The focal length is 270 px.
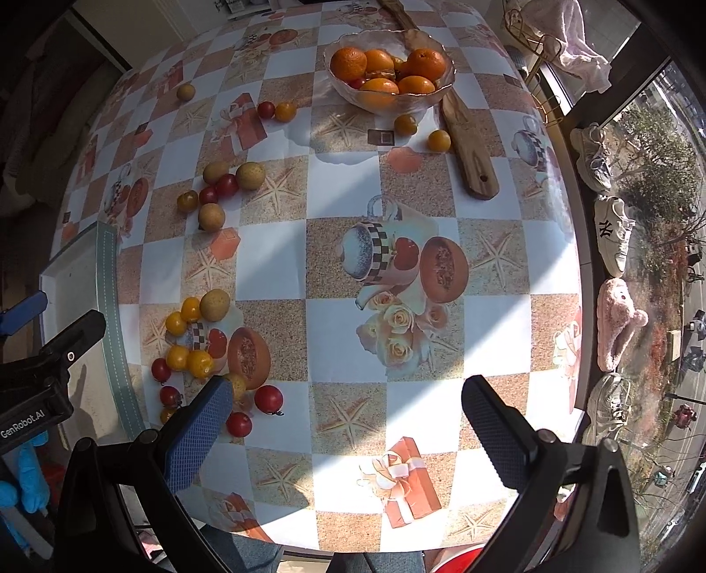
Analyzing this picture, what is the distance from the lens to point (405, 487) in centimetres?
19.3

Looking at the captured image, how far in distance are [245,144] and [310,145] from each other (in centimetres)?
7.0

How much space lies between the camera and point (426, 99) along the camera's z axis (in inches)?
6.86

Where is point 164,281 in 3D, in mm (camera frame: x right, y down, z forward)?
(-181, -19, 226)

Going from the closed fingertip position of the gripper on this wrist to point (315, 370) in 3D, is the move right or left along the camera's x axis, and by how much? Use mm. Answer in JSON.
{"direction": "left", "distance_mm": 26}

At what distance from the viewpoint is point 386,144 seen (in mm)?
216

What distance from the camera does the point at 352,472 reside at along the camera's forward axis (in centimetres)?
20.0

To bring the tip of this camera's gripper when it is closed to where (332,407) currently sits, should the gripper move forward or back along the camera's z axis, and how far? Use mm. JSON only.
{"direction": "forward", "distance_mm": 76}

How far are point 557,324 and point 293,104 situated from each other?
0.33 m

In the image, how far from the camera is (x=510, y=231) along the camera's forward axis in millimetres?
198

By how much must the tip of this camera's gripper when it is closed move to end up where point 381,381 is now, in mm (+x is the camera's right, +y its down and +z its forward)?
(26, 26, 74)

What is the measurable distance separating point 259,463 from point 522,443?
0.23 m

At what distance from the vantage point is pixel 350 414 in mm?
204

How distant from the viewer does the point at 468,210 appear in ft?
0.67

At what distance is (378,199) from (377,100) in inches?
3.53

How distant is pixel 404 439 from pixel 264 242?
0.663 feet

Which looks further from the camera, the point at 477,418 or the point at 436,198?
the point at 436,198

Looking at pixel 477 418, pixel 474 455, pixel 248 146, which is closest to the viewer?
pixel 477 418

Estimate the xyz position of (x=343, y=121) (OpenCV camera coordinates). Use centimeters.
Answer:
(-0.2, -17.3, 22.1)

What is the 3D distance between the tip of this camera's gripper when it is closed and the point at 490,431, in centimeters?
7.2

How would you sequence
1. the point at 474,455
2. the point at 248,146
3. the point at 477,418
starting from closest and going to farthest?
the point at 477,418, the point at 474,455, the point at 248,146

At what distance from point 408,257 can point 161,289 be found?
23.6cm

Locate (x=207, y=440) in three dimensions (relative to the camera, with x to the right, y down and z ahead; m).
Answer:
(-0.050, 0.050, 0.079)

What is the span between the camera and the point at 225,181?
0.21 m

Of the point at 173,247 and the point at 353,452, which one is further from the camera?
the point at 173,247

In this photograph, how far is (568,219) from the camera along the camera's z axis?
7.36 inches

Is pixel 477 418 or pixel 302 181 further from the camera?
pixel 302 181
